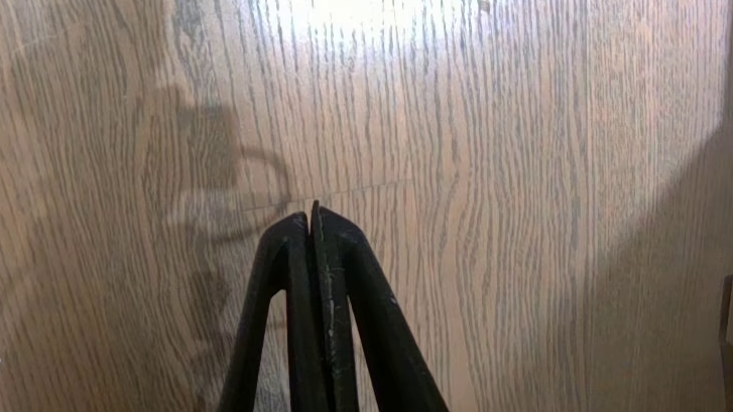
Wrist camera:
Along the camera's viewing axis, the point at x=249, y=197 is 0.466 m out.
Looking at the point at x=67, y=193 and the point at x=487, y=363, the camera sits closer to the point at x=67, y=193.
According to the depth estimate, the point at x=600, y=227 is 0.527 m from the camera.
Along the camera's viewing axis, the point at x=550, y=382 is 0.563 m out.
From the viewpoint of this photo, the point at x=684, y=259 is 0.550 m away.
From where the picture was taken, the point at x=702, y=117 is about 0.515 m away.
